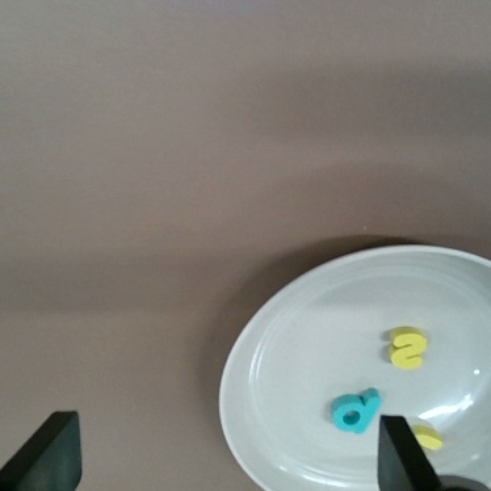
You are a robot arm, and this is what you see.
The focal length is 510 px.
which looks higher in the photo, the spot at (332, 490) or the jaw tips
the jaw tips
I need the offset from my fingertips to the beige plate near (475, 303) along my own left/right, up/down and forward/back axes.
12.9 centimeters to the right, 1.1 centimeters up, 12.0 centimeters forward
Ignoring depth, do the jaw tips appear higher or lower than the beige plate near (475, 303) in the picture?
lower
